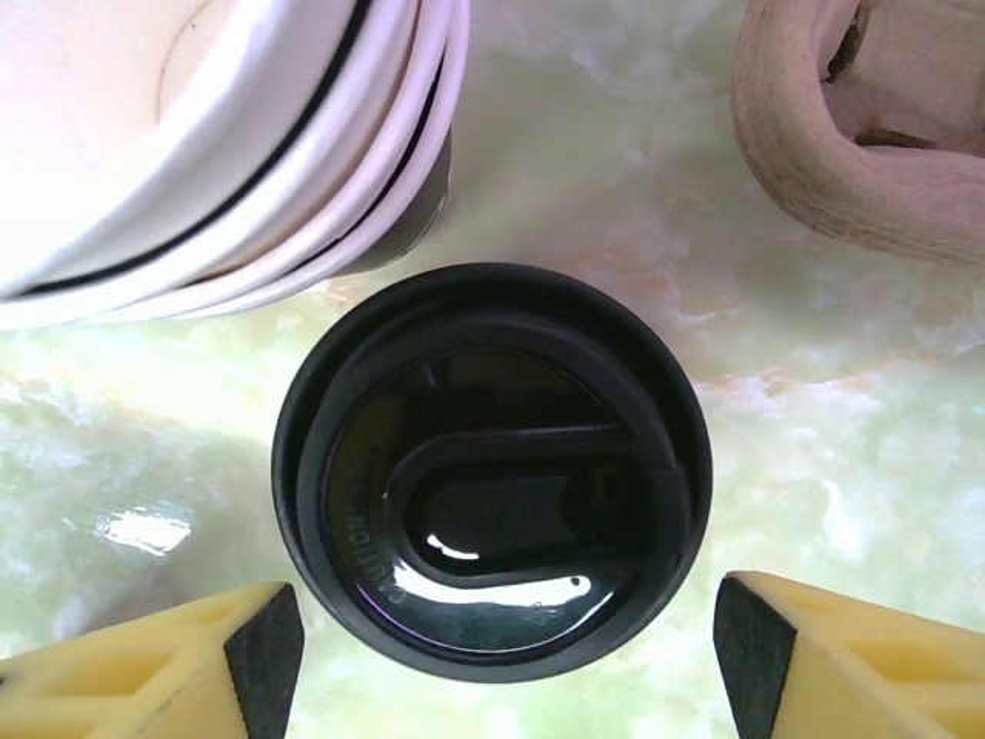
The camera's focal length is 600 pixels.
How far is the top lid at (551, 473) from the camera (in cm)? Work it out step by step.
Actual span ≈ 9.3 cm
Edges: (271, 473), (711, 473)
Span in the image = 711 - 271 = 440 px
Depth = focal length · actual span / span in the image = 600 · 9.3 / 440 = 12.7 cm
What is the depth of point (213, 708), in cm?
6.8
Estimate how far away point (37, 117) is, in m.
0.107
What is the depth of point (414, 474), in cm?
12.1
